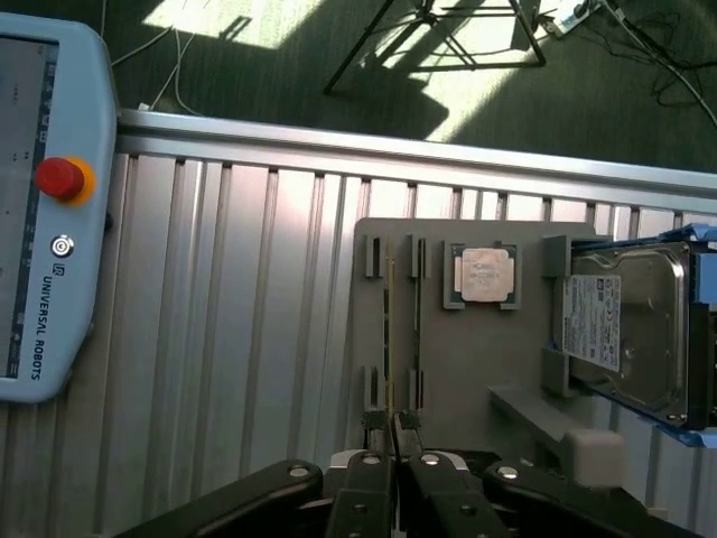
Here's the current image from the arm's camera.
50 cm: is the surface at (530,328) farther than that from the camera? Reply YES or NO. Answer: NO
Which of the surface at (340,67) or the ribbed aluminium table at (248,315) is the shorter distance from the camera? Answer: The ribbed aluminium table at (248,315) is in front.
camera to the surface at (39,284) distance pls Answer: That's 33.3 cm.
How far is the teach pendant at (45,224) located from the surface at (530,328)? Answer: I get 39.7 cm.
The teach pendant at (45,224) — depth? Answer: It's roughly 33.3 cm from the lens.
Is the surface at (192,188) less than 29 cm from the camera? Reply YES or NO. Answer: NO
